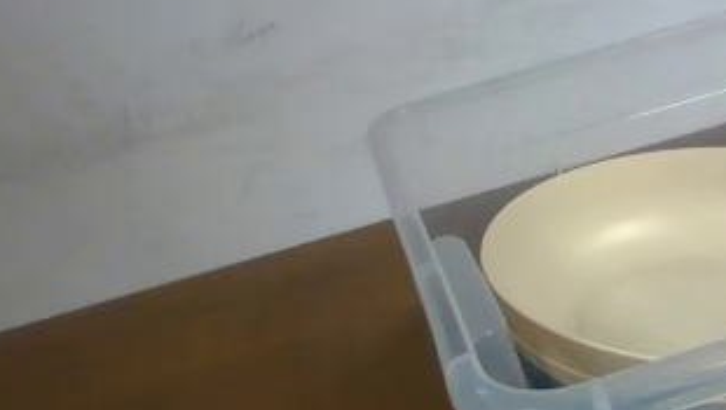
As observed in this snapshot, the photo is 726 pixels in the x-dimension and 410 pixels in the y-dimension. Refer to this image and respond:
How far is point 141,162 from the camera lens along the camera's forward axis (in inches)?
23.95

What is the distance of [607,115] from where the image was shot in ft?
1.375

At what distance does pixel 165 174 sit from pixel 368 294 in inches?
7.80

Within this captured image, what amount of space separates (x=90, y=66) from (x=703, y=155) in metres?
0.426

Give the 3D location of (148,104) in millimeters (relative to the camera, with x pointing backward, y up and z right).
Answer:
(-593, 73, -158)

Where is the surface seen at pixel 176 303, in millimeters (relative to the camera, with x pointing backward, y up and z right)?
(-604, -78, -145)

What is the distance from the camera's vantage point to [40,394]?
0.531m

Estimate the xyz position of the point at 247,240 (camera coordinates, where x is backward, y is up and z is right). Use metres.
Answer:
(-0.634, -0.030, -0.094)

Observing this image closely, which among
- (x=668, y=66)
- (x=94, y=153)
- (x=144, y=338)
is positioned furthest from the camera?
(x=94, y=153)

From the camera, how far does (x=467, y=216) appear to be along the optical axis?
0.428 meters

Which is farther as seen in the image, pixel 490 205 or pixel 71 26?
pixel 71 26

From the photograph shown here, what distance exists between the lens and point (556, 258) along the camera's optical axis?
376 millimetres

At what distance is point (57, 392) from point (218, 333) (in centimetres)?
11.6

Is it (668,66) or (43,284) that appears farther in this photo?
(43,284)

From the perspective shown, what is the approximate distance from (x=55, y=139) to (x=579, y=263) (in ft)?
1.350

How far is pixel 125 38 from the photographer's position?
0.576 meters

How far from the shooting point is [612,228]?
1.304ft

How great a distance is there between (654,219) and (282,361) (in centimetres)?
24.0

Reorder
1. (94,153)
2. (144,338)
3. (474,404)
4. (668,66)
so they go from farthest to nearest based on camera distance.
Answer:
(94,153)
(144,338)
(668,66)
(474,404)

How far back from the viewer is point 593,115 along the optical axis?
41.9cm

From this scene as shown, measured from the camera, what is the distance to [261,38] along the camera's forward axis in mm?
579

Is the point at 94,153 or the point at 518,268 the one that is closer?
the point at 518,268

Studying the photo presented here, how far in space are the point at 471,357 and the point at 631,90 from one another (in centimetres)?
27.5
